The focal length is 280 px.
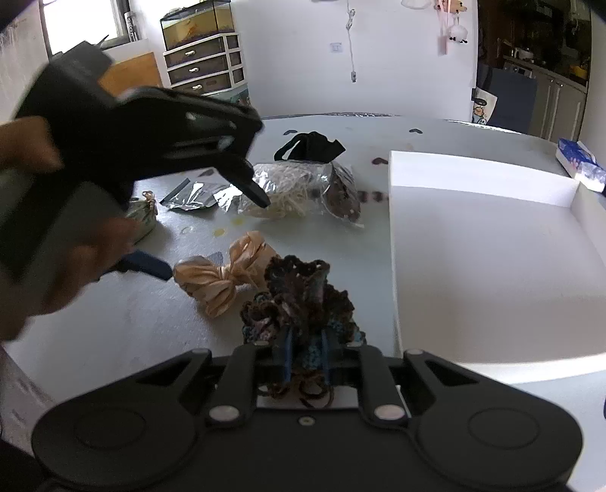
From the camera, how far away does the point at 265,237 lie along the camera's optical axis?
314mm

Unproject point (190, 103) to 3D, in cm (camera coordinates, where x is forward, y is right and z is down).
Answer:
(11.8, -6.1, -8.2)

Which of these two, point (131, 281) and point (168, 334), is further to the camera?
point (131, 281)

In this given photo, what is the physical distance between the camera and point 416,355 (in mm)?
84

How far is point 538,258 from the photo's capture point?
0.24 meters

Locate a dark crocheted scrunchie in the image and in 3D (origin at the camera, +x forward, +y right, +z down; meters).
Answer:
(303, 294), at (0.135, -0.003, 0.015)

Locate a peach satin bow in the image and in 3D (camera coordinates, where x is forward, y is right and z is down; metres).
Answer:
[224, 275], at (0.240, -0.075, 0.011)

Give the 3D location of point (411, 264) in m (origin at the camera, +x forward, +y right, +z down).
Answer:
(0.258, 0.098, 0.002)

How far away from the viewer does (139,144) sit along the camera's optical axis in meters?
0.12

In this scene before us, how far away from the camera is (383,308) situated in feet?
0.76

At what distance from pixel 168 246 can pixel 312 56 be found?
4.140ft

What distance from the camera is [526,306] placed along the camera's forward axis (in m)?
0.20

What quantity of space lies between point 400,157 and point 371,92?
1123 mm

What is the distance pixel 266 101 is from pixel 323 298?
149.5 centimetres

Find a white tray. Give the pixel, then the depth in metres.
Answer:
[478,165], 0.306 metres

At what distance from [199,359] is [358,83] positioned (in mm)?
1436

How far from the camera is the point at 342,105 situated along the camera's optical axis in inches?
49.66

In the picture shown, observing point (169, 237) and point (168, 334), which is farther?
point (169, 237)

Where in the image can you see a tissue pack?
(576, 161)

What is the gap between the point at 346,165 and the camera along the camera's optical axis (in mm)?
414

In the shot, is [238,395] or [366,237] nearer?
[238,395]
